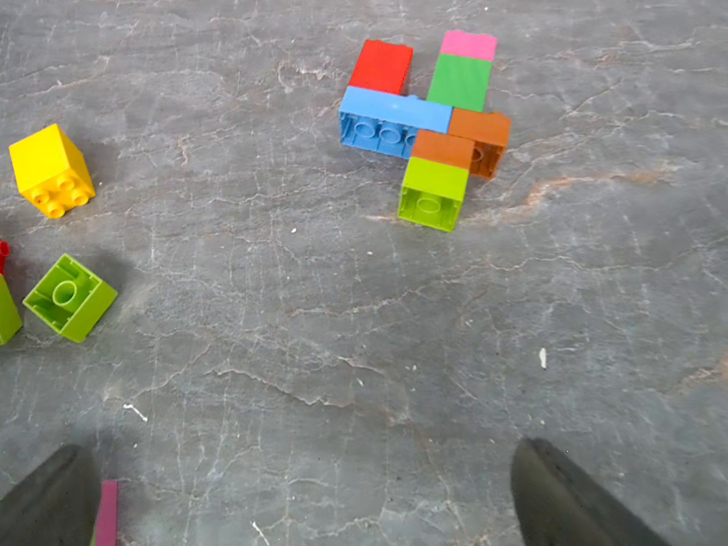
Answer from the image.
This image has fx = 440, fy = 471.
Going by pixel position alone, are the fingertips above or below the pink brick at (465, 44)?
below

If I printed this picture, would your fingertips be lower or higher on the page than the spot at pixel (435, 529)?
higher

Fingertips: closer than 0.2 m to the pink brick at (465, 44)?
no

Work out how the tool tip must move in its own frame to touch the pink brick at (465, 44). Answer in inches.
right: 3.9 in, up: 2.0 in, forward: 9.1 in

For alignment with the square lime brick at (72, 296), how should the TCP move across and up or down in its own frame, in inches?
left: 5.2 in, down: 2.6 in

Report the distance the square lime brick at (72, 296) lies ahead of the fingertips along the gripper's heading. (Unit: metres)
0.142 m

